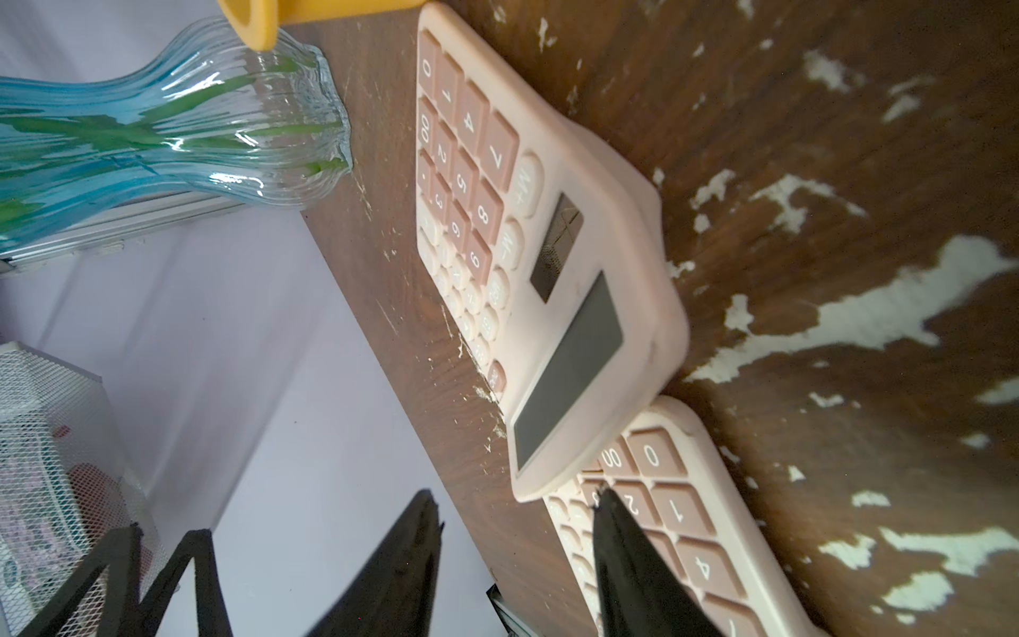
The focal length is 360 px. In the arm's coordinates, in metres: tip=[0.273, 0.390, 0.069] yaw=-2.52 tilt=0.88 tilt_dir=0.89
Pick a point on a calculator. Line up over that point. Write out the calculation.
Calculator: at (543, 246)
Going straight down, the gripper lands at: (559, 471)
Gap right in the picture ≈ -0.032 m
Gap up in the picture ≈ 0.049 m
Picture right, in the arm's axes = (cos(yaw), sin(yaw)) = (cos(-2.52), sin(-2.52)) = (-0.813, -0.582)
Picture up, in the arm's axes = (-sin(yaw), cos(yaw)) = (0.582, -0.813)
Move = gap right × picture right + gap up × picture up = -0.032 × (-0.813, -0.582) + 0.049 × (0.582, -0.813) = (0.055, -0.021) m
Target = tip + move = (0.273, 0.390) + (0.055, -0.021) = (0.328, 0.369) m
Distance to move = √(0.055² + (-0.021)²) = 0.059 m
Lined up before moving (within 0.02 m)? 0.059 ≥ 0.02, so no
